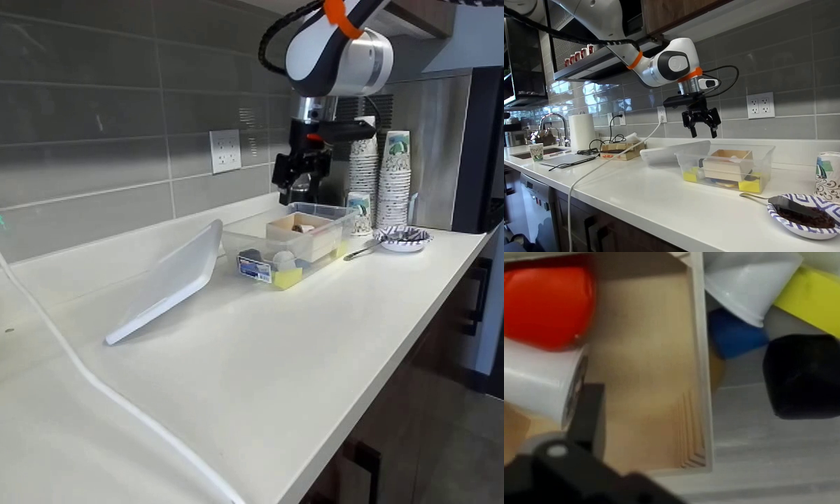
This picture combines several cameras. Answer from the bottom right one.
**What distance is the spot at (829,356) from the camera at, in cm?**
30.7 centimetres

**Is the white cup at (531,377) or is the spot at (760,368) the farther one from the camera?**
The spot at (760,368)

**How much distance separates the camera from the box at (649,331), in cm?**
28.9 centimetres

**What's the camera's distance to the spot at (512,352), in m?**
0.257 metres

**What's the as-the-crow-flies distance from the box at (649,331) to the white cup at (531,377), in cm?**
7.4 centimetres

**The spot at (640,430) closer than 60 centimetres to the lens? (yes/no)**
Yes

